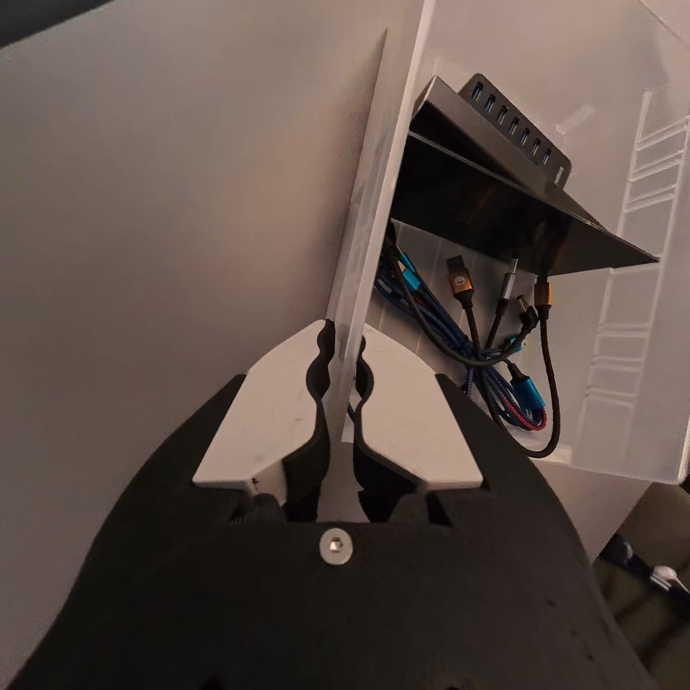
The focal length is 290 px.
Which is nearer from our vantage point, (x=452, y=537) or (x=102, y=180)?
(x=452, y=537)

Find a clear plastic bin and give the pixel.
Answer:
[373,209]

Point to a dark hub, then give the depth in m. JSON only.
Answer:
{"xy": [519, 127], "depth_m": 0.202}

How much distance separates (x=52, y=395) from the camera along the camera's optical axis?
6.17 inches

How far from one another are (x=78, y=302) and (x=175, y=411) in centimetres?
7.9

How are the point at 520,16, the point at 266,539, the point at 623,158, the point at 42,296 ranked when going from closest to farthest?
the point at 266,539, the point at 42,296, the point at 520,16, the point at 623,158

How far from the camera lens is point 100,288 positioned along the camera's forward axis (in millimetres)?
161

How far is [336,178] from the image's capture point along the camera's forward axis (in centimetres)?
20.0

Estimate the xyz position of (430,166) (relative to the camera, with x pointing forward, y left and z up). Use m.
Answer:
(0.148, -0.044, 0.091)

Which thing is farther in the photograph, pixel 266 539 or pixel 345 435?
pixel 345 435

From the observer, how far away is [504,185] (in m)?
0.15

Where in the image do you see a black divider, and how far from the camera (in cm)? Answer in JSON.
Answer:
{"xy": [523, 209], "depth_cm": 16.6}

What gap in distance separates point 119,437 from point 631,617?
0.52m

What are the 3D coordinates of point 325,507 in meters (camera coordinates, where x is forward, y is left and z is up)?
(0.208, 0.014, -0.117)

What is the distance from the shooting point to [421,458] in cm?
6.8

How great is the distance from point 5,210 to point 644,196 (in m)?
0.39

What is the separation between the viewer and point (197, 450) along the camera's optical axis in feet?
0.23

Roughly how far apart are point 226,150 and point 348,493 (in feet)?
0.80

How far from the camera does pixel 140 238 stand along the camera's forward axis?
16.6 centimetres

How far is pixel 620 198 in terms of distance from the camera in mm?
217
